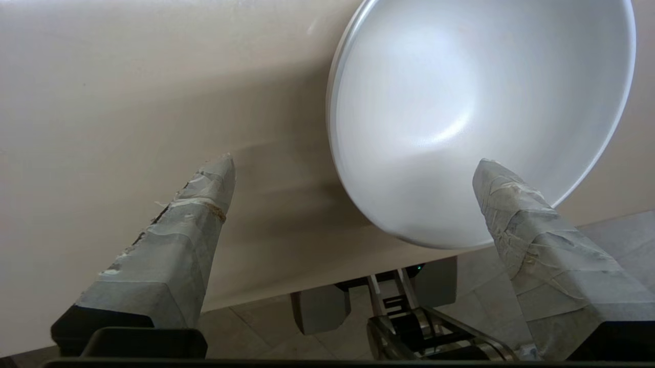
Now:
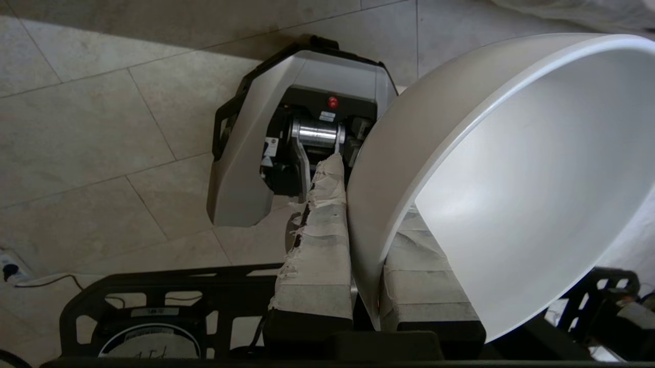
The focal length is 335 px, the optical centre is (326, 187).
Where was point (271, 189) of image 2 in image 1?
[346, 288]
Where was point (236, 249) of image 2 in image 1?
[334, 340]
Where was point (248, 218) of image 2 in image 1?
[334, 320]
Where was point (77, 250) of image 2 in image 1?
out of view
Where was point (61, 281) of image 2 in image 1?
out of view
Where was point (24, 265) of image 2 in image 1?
out of view
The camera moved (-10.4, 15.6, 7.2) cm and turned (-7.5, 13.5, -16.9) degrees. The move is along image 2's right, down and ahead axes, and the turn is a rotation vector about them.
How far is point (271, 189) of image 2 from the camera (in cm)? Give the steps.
Match in image 1: (346, 288)
Lens distortion: small
With the camera's turn undone = (346, 288) rotated by (7.5, -13.5, 16.9) degrees = (244, 234)
Disparity in y = 234 - 189 = 45 px
Pixels from centre = 234 - 187 = 47 px
Depth = (focal length · move down - pixels from centre · move ahead) / disparity = (335 · 15.6 - 47 · 7.2) / 45 = (5226 - 338.4) / 45 = 4887.6 / 45 = 108.6 cm
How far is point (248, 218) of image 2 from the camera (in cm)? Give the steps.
Match in image 1: (334, 320)
Lens distortion: small
With the camera's turn undone = (334, 320) rotated by (7.5, -13.5, 16.9) degrees = (223, 261)
Disparity in y = 261 - 218 = 43 px
Pixels from centre = 261 - 187 = 74 px
Depth = (focal length · move down - pixels from centre · move ahead) / disparity = (335 · 15.6 - 74 · 7.2) / 43 = (5226 - 532.8) / 43 = 4693.2 / 43 = 109.1 cm
